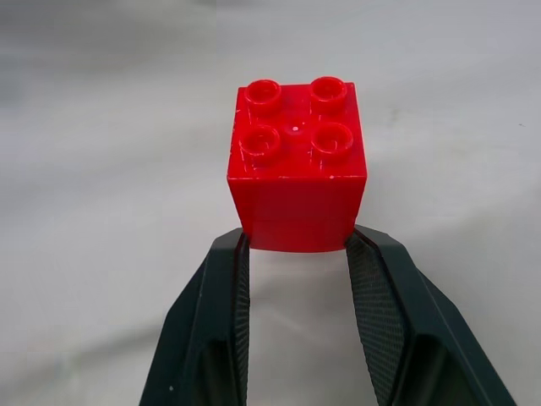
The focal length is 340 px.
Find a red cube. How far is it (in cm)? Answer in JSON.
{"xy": [297, 169], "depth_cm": 7.7}
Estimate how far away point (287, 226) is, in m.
0.090
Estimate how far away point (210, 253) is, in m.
0.080
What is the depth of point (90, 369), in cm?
10.9
